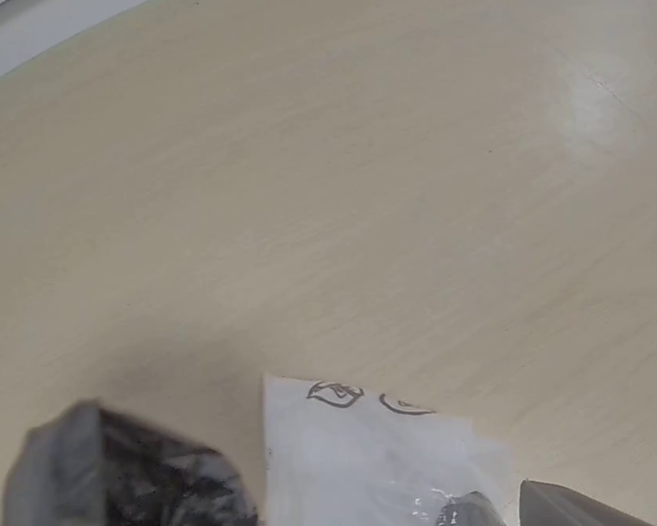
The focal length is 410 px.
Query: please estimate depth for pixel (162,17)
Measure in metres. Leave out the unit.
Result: 0.406
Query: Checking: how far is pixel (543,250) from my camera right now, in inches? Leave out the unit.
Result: 8.9
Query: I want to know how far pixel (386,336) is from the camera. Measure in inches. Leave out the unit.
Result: 8.2
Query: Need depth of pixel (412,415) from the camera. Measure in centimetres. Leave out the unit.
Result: 18.4
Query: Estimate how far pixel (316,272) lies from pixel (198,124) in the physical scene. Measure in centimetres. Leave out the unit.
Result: 16.5
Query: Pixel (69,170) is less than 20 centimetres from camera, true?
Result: no
